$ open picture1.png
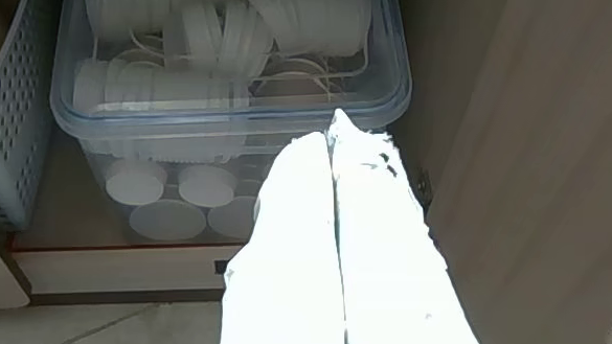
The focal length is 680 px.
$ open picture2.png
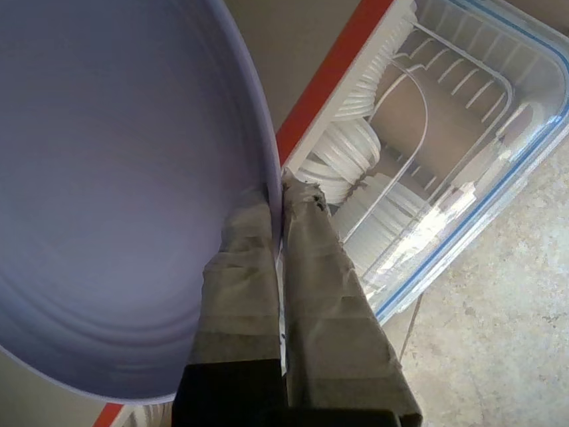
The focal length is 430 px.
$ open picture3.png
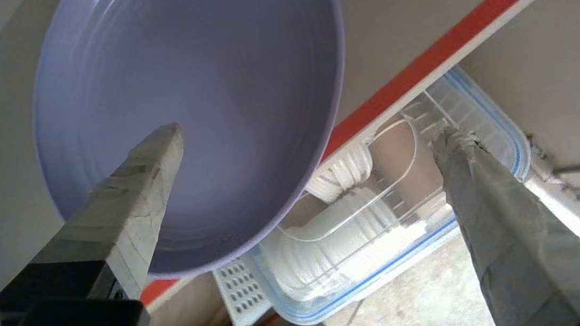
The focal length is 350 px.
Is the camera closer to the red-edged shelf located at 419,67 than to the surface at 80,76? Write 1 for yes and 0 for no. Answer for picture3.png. 1
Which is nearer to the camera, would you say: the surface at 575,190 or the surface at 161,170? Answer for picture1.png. It looks like the surface at 575,190 is nearer.
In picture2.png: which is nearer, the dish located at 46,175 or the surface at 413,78 The dish located at 46,175 is closest.
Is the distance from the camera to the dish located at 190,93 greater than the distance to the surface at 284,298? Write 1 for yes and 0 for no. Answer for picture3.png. 0
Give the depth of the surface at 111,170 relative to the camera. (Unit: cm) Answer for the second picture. Somewhere near 16.4cm.
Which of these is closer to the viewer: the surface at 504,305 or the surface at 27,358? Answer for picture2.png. The surface at 27,358.
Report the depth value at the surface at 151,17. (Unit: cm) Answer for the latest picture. Somewhere near 22.4cm.
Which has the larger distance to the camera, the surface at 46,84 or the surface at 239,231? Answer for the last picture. It would be the surface at 46,84.
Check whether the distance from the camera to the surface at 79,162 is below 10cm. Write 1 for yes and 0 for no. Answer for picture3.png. 0
